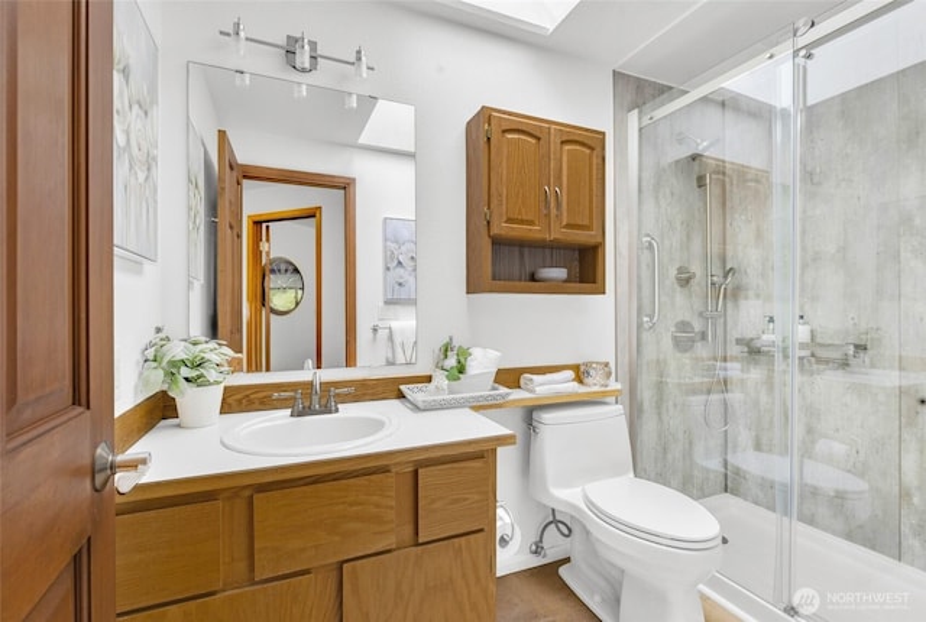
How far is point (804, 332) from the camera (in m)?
1.923
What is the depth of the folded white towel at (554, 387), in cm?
184.0
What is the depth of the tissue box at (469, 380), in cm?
168.4
